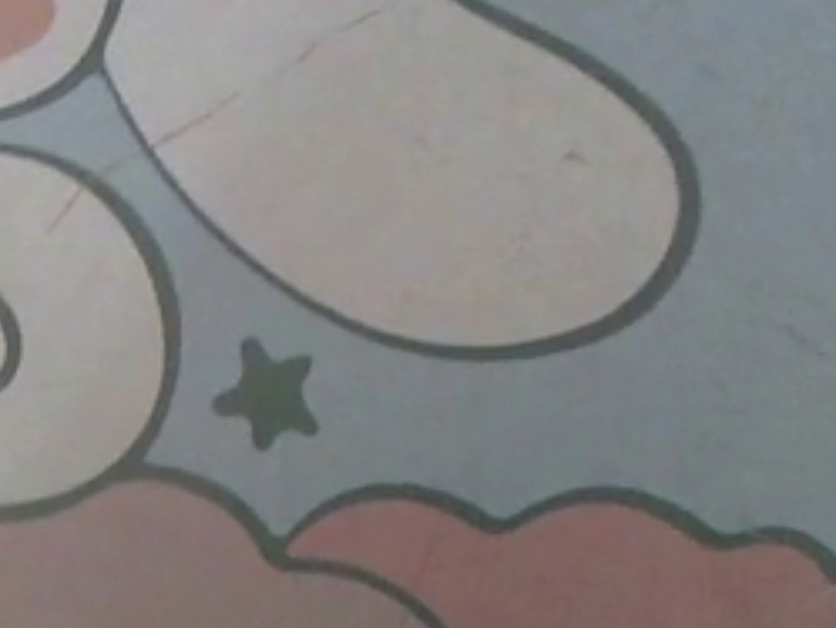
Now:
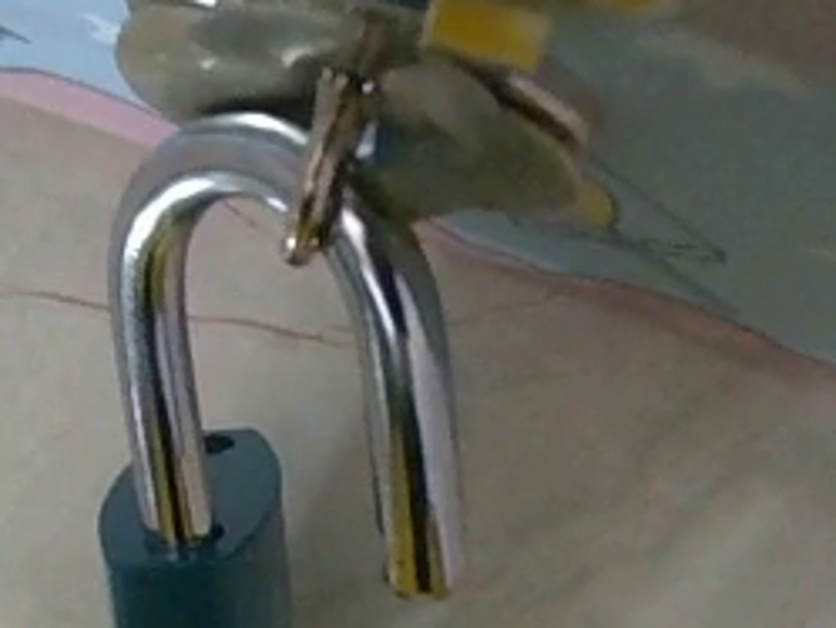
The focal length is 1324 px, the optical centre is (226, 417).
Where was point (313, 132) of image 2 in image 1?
moved
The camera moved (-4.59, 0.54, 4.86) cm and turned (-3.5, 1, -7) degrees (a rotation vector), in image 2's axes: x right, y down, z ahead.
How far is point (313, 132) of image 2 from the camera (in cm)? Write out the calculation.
Match in image 1: it moved, so can't triangulate
Depth ≈ 5.9 cm
